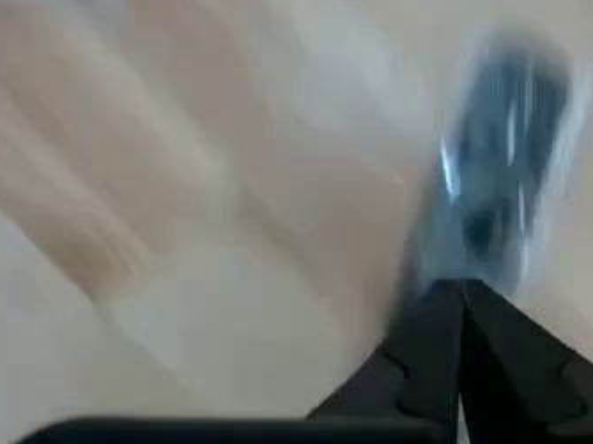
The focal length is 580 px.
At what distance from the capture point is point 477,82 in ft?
0.479

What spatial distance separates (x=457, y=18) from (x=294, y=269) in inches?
3.10

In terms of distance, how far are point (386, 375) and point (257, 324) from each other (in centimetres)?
7.7

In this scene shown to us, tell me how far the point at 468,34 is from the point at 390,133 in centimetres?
3.5

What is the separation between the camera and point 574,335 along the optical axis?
14.3cm

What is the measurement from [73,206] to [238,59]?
0.168 ft

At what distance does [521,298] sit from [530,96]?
54mm

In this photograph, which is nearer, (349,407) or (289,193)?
(349,407)

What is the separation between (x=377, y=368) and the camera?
7.0cm

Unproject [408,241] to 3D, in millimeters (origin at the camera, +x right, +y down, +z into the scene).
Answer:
(28, 5, 143)

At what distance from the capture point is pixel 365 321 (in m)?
0.142

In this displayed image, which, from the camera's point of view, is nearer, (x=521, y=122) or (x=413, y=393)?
(x=413, y=393)

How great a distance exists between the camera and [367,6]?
14.7 centimetres

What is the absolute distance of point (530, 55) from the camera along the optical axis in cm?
14.7

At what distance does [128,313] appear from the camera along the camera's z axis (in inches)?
5.58

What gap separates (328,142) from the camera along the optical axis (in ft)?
0.474

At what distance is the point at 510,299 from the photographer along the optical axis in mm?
143

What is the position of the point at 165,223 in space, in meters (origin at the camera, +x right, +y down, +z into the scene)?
(-0.030, 0.000, 0.143)

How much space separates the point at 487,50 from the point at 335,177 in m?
0.054

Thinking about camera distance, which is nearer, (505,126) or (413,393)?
(413,393)

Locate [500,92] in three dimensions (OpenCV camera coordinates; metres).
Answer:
(0.054, -0.034, 0.146)
